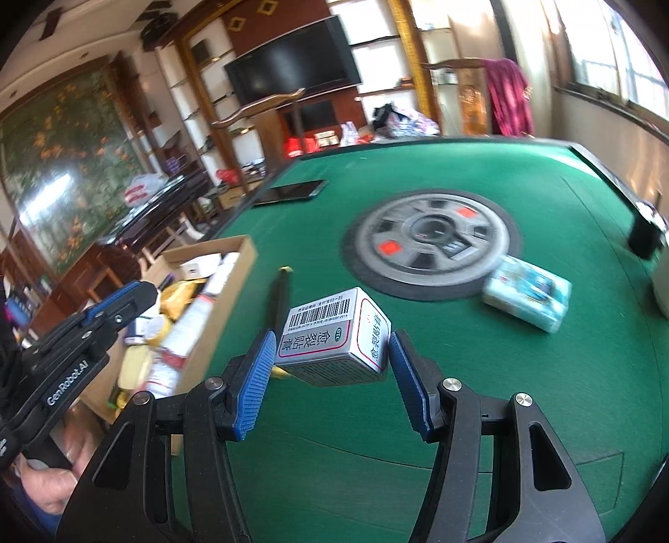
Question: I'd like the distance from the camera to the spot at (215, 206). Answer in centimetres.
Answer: ~256.5 centimetres

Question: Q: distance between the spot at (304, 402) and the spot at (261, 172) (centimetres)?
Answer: ~249.1 centimetres

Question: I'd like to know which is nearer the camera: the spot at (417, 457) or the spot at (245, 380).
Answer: the spot at (245, 380)

